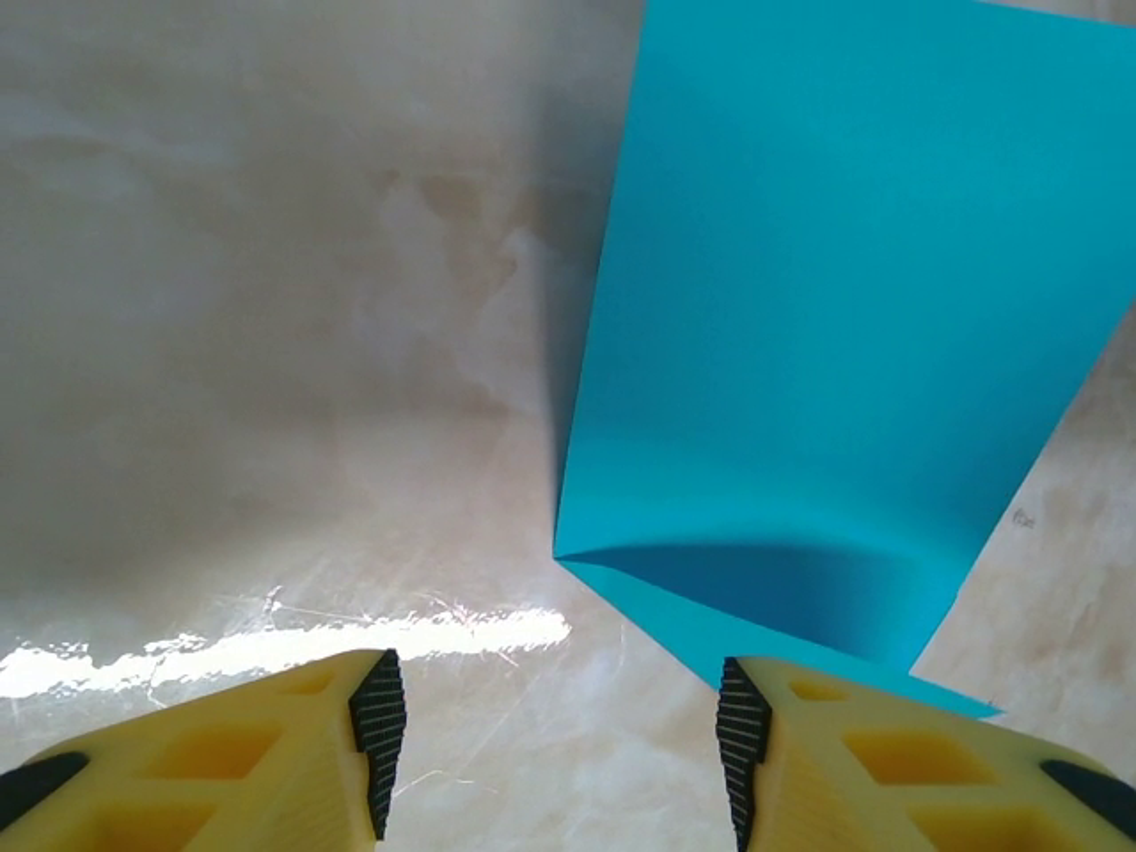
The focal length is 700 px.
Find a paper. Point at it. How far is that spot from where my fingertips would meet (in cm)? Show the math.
Where the fingertips would meet: at (562, 686), depth ≈ 9.4 cm
Paper: at (870, 265), depth ≈ 11.3 cm
Ahead = object depth - fingertip depth = 11.3 - 9.4 = 1.9 cm
Right of the fingertips ≈ 5.1 cm
Down from the fingertips ≈ -6.1 cm
Distance = sqrt(ahead^2 + right^2 + down^2) = sqrt(1.9^2 + 5.1^2 + (-6.1)^2) = 8.2 cm
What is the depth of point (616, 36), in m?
0.12
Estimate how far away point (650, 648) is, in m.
0.16
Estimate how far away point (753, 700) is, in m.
0.08
